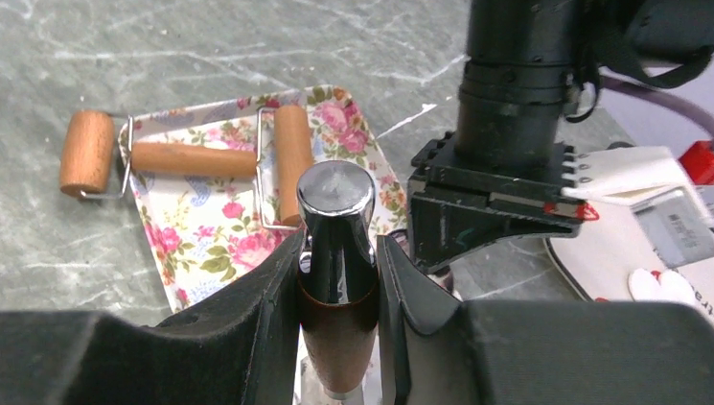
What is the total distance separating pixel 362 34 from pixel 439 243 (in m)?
0.308

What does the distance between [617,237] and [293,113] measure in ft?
1.315

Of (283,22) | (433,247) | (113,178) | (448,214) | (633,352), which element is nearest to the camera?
(633,352)

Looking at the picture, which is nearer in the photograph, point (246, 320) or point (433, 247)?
point (246, 320)

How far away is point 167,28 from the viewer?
0.391 m

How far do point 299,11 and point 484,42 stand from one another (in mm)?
315

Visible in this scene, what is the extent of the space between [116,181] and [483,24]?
28.0 cm

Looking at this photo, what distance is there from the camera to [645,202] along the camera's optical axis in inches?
7.85

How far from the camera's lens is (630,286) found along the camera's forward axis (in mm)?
455

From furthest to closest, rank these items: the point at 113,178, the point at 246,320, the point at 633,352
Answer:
the point at 113,178, the point at 246,320, the point at 633,352

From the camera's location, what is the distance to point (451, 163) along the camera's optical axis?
23.7cm

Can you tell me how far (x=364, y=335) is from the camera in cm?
13.4

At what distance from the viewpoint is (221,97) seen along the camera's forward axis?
1.250ft

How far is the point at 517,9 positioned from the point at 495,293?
274 millimetres

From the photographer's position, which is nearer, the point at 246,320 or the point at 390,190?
the point at 246,320

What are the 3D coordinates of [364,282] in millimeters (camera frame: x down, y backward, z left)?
(22, -117, -2)

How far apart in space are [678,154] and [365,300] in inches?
24.97

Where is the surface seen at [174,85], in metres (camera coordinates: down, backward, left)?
(-0.104, -0.368, 0.162)

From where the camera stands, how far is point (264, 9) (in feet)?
1.463

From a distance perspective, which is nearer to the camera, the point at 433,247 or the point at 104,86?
the point at 433,247

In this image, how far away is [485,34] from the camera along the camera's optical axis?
0.209 m

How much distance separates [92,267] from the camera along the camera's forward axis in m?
0.287

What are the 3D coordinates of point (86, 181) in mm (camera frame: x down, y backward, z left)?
(-14, -279, 182)
